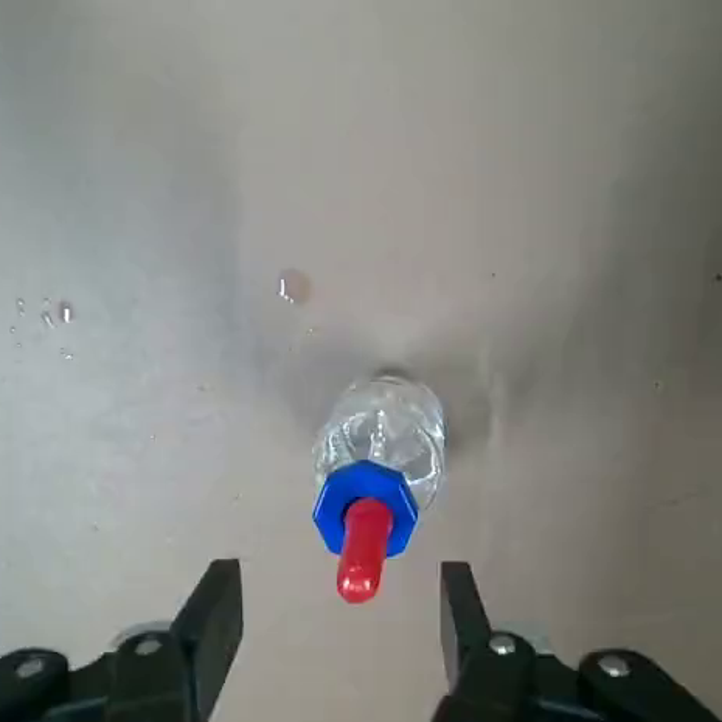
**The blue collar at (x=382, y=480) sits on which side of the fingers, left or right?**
Easy: right.

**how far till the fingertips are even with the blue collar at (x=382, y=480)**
About 4.9 centimeters.

